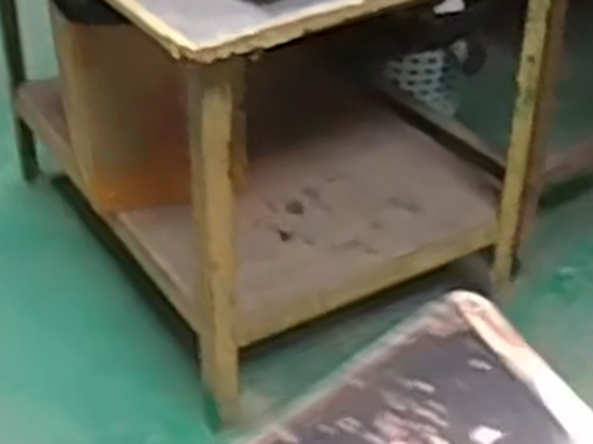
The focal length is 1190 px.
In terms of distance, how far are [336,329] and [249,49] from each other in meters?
0.440

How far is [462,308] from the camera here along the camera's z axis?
11.60 inches

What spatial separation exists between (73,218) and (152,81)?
16.02 inches

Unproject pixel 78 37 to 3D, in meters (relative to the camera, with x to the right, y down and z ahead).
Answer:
(-0.229, -0.194, 1.258)

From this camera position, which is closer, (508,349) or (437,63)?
(508,349)

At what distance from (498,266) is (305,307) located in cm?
26.3

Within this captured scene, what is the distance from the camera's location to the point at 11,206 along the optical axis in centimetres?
160.7

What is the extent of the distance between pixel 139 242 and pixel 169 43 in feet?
1.253

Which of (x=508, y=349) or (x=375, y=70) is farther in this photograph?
(x=375, y=70)

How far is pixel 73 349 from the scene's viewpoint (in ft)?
4.801

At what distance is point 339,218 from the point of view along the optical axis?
1.328m

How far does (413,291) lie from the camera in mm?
1415

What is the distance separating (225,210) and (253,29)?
195 mm

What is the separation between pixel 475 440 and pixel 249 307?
947mm

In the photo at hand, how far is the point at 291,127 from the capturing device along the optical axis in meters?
1.477

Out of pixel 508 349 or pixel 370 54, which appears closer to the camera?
pixel 508 349

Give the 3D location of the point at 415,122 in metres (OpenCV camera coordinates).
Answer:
(0.152, -0.128, 1.523)

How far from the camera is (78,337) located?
4.847 ft

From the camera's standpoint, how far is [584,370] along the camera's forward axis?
49.18 inches

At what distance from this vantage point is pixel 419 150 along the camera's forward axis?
1.465 metres

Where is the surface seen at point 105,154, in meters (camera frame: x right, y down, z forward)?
(-0.210, -0.075, 1.318)
